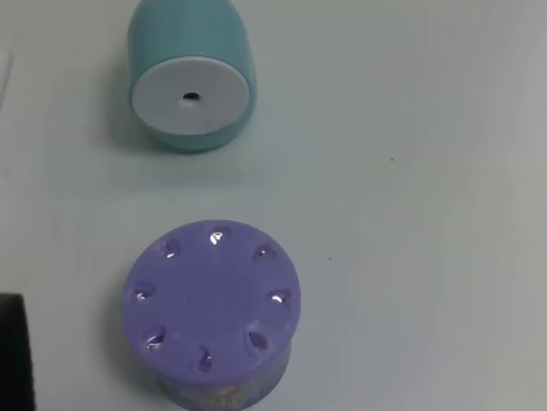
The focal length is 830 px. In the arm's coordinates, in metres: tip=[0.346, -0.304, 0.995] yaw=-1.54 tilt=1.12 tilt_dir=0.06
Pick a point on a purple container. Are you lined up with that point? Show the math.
Purple container: at (208, 316)
Where the gripper would land, going straight down: below the image
Gap right in the image ≈ -0.036 m
Gap up in the image ≈ 0.119 m
Image right, in the arm's axes = (cos(yaw), sin(yaw)) = (cos(-1.54), sin(-1.54)) = (0.031, -1.000)
Image up, in the arm's axes = (-sin(yaw), cos(yaw)) = (1.000, 0.031)
Move = gap right × image right + gap up × image up = -0.036 × (0.031, -1.000) + 0.119 × (1.000, 0.031) = (0.118, 0.040) m
Target = tip + move = (0.346, -0.304) + (0.118, 0.040) = (0.464, -0.264) m
Distance to move = √(0.118² + 0.040²) = 0.125 m
Lined up (within 0.02 m)? 0.125 ≥ 0.02, so no
